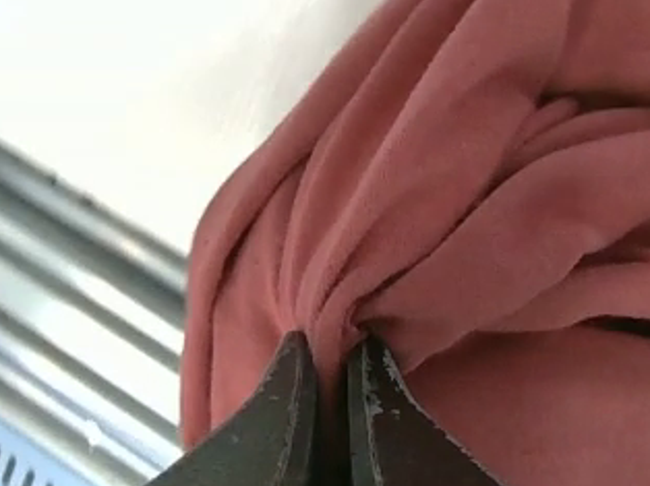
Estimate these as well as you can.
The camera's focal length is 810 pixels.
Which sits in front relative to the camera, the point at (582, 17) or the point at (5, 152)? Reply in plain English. The point at (582, 17) is the nearer one.
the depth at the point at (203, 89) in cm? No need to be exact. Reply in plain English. 32 cm.
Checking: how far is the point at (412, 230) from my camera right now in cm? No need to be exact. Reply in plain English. The depth is 15 cm.
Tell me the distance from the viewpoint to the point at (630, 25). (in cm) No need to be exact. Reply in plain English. That's 19 cm.
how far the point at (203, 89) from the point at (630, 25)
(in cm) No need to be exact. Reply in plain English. It comes to 18 cm.
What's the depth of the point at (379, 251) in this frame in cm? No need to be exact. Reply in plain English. Estimated at 14 cm.
